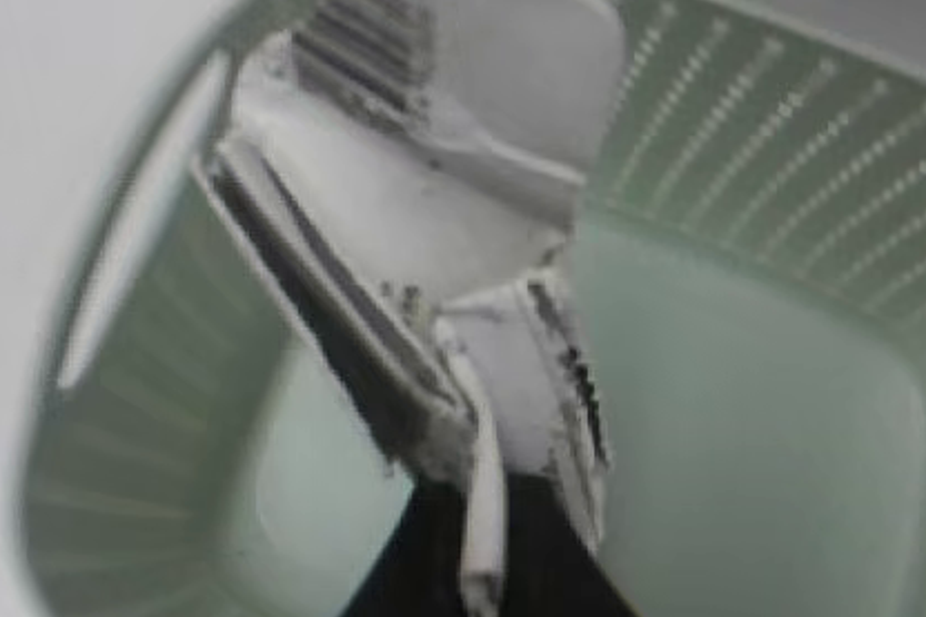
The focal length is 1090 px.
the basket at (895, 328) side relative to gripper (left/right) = right
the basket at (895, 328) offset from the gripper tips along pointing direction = 12.7 centimetres
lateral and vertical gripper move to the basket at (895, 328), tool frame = 9.6 centimetres right and 2.7 centimetres down
